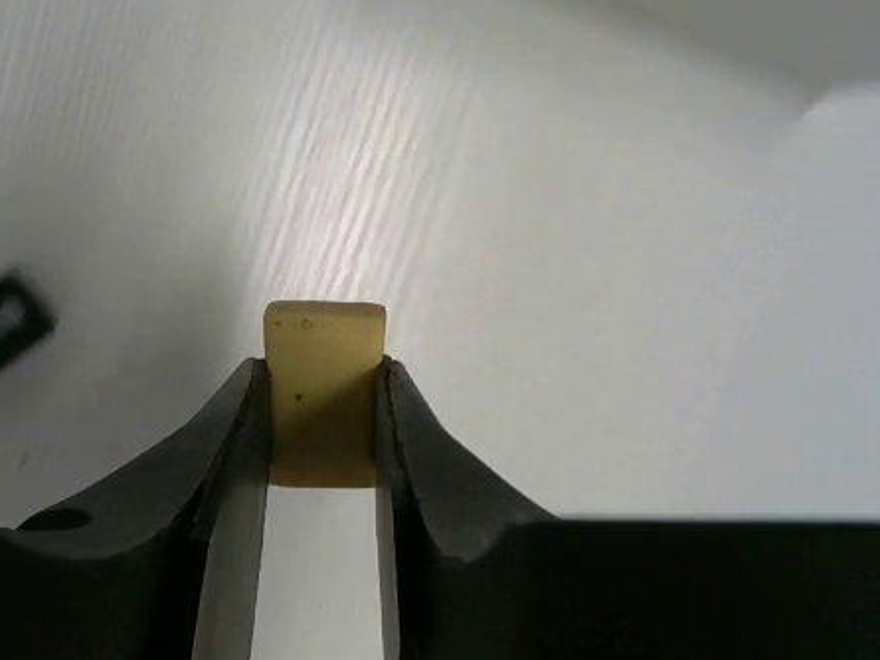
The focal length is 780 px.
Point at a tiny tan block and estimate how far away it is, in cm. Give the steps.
Pixel: (325, 346)
Endpoints: (324, 303), (324, 487)
Size in the image = 487 - 303 = 184 px
Real size ~ 3.5 cm
Depth = focal length * real size / size in the image = 780 * 3.5 / 184 = 14.8 cm
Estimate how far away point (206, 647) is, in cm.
8.6
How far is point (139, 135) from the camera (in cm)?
26.4
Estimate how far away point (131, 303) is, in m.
0.268
